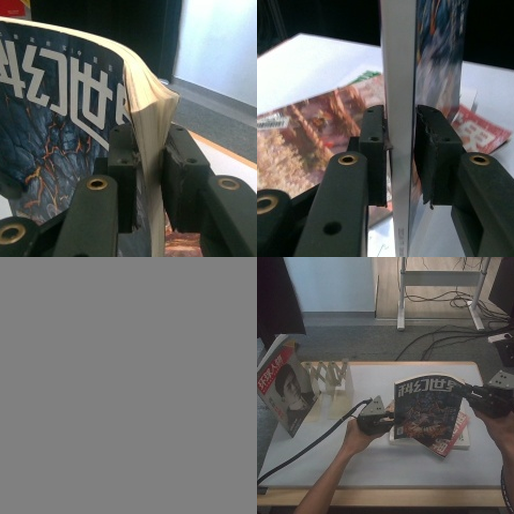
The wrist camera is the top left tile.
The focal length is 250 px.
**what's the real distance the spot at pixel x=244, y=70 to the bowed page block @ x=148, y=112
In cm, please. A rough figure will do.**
Around 186 cm, point to point.

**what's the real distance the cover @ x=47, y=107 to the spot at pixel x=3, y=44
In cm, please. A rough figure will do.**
Around 5 cm, point to point.

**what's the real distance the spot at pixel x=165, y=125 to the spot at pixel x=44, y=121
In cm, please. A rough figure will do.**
Around 12 cm, point to point.

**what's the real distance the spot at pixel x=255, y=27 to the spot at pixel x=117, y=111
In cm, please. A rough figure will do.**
Around 176 cm, point to point.

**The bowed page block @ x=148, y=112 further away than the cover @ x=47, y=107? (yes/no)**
No

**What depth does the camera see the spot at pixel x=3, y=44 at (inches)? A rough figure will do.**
7 in from the camera.

